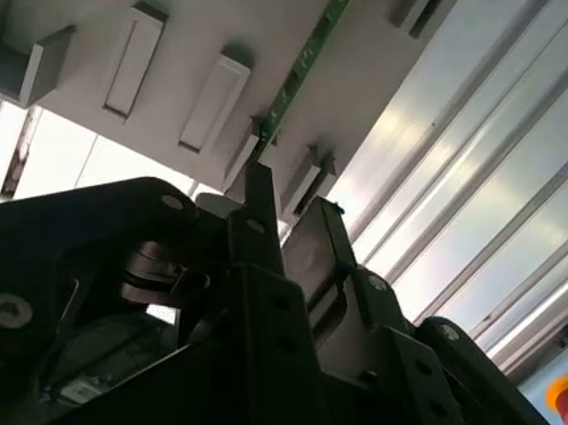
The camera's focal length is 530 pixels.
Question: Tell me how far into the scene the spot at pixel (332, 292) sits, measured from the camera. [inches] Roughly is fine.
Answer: Around 5 in.

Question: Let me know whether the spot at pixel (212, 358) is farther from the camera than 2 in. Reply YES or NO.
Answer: YES.

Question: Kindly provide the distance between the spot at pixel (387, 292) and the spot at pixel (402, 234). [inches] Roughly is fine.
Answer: Around 8 in.

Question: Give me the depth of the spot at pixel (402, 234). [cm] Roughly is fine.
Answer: Around 33 cm.

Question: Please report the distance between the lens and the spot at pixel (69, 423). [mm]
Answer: Around 62 mm.

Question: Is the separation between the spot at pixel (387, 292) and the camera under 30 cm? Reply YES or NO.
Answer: YES.

